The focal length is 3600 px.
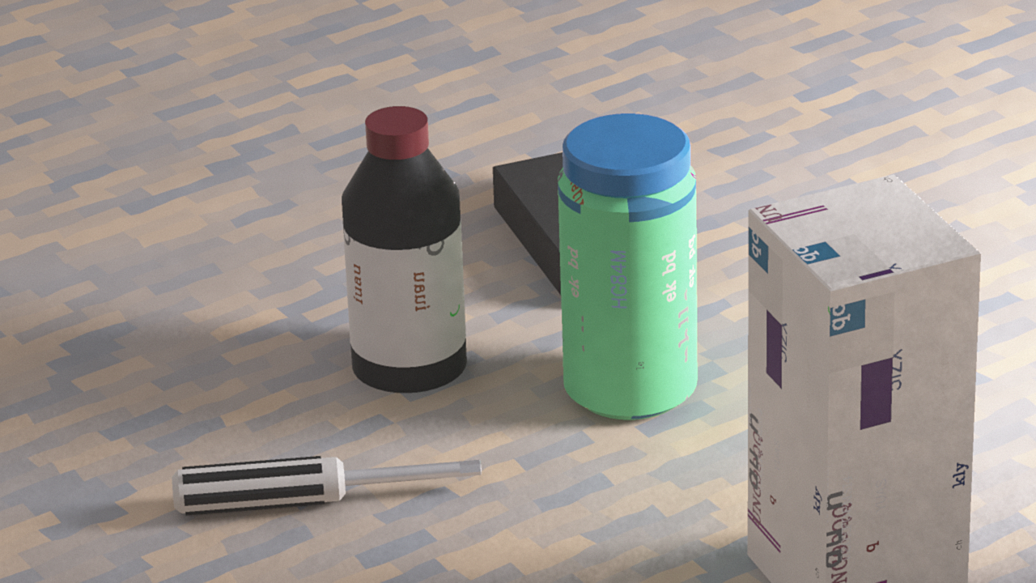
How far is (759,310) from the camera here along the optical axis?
1.555 meters

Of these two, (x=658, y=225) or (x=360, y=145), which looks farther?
(x=360, y=145)

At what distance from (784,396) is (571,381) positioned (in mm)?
206

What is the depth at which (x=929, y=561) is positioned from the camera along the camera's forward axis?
157.4 centimetres

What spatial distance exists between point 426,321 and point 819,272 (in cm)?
30.3

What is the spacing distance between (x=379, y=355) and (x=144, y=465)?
128 mm

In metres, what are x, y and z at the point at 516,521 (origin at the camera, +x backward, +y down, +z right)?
(-1.663, 0.106, -0.001)

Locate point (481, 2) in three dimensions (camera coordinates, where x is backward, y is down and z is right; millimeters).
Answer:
(-2133, -171, -21)

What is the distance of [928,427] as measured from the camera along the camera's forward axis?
1538 mm

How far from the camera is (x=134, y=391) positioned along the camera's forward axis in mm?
1771

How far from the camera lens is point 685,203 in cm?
168.4

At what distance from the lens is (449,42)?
6.852 feet

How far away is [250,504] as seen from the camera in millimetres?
1670

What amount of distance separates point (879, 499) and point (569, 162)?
23.9cm

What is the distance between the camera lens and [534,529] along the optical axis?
1657 millimetres

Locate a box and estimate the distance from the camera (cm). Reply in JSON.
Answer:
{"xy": [860, 388], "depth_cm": 151.2}

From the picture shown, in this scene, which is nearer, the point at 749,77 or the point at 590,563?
the point at 590,563

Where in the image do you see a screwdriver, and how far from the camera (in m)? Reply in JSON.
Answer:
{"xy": [290, 482], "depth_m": 1.667}

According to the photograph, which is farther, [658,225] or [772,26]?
[772,26]
